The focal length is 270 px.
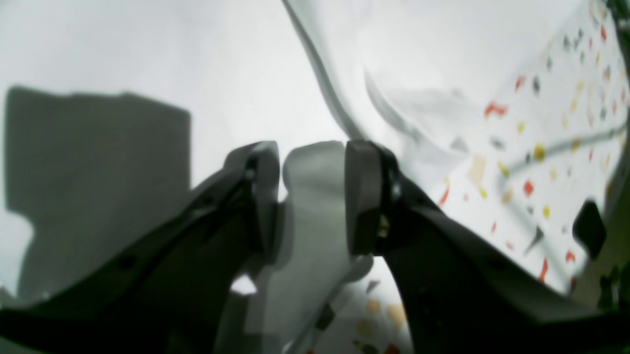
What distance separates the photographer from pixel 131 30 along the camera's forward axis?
0.353 feet

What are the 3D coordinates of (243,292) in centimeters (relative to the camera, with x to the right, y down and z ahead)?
(-3.4, 5.0, 11.8)

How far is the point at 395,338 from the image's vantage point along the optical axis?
0.449ft

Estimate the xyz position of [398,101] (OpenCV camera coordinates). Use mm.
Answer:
(42, -43, 145)

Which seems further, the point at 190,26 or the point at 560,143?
the point at 560,143

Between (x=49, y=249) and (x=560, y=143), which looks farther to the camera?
(x=560, y=143)

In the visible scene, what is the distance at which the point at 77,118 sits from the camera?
0.10m

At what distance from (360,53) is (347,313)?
13.2 cm

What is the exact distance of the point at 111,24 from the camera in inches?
4.15

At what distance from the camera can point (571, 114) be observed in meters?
0.19

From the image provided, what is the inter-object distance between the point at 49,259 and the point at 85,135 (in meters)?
0.05

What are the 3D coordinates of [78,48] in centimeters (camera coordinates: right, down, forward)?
(-9.4, -5.1, 10.2)

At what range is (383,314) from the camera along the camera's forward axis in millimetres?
135

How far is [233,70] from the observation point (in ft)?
0.39

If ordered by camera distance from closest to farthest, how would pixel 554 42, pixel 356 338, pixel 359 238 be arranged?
pixel 359 238, pixel 356 338, pixel 554 42

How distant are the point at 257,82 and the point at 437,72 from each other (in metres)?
0.10

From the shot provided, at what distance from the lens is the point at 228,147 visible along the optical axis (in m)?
0.12

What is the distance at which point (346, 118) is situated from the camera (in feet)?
0.45

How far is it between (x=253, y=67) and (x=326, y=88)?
0.117 ft

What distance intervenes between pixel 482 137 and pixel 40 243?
0.718 ft

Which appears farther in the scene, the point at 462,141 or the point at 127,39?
the point at 462,141

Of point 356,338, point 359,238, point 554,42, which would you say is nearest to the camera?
point 359,238
